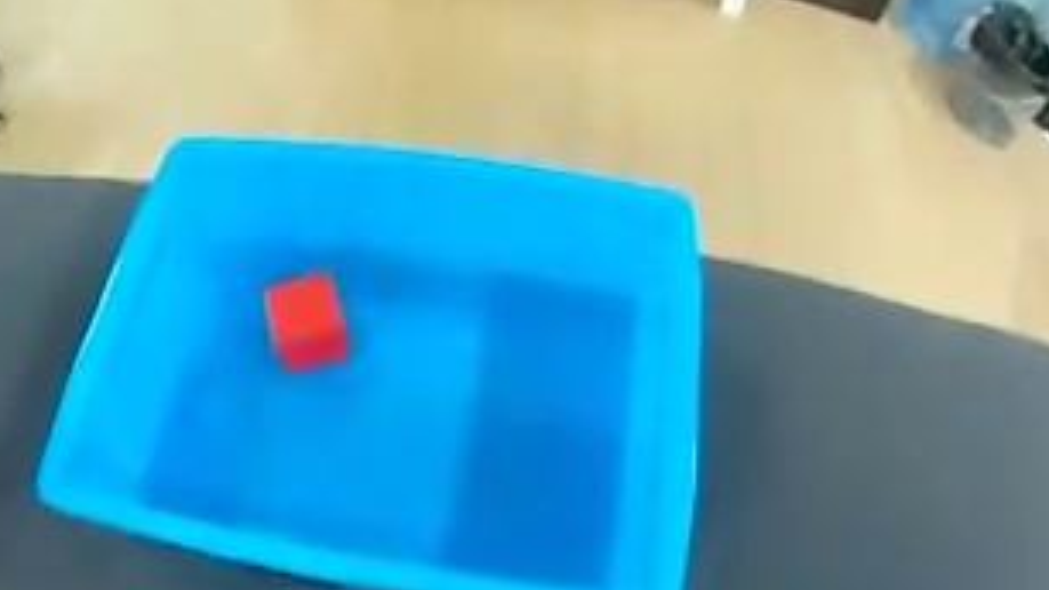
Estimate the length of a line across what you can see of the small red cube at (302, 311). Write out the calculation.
Actual size ≈ 4.0 cm
Endpoints: (295, 279), (317, 369)
Size in the image = √((317 - 295)² + (369 - 279)²) = 93 px
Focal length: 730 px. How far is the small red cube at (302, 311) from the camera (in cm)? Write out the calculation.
Distance from the camera = focal length · actual size / size in the image = 730 · 4.0 / 93 = 31.4 cm
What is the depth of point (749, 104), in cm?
129.5
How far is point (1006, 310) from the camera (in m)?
1.096
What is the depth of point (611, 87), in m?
1.325
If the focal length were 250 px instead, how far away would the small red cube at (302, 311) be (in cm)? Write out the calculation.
Distance from the camera = focal length · actual size / size in the image = 250 · 4.0 / 93 = 10.8 cm
